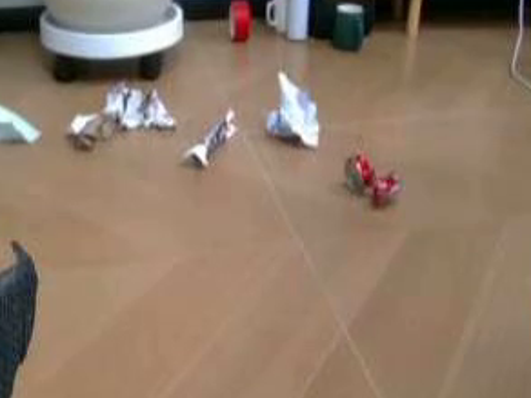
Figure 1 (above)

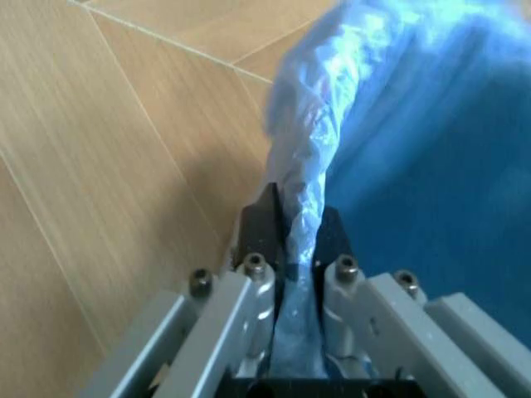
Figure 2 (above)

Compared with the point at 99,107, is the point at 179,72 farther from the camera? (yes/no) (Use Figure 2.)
Yes
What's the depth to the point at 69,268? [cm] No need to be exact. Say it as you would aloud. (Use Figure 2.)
Twenty-seven centimetres
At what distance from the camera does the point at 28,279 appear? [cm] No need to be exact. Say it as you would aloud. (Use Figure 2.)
Twenty-five centimetres
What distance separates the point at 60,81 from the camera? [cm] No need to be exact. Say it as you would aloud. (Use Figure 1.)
One hundred fifty-seven centimetres
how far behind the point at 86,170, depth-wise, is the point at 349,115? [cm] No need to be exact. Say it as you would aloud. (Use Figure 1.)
Twenty-six centimetres
